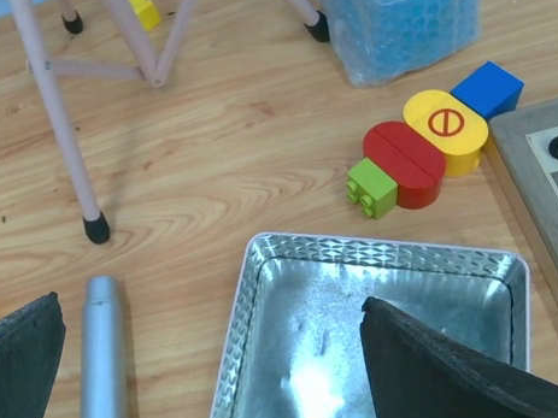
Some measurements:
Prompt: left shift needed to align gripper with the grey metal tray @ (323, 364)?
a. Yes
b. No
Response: b.

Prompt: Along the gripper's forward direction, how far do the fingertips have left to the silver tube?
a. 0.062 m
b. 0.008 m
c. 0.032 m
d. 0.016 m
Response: a.

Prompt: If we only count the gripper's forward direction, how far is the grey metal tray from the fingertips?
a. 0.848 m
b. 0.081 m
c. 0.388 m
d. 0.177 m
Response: b.

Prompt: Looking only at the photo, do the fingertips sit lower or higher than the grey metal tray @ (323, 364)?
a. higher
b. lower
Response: a.

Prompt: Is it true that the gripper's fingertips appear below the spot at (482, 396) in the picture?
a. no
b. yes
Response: a.

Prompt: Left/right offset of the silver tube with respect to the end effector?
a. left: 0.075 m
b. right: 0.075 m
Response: a.

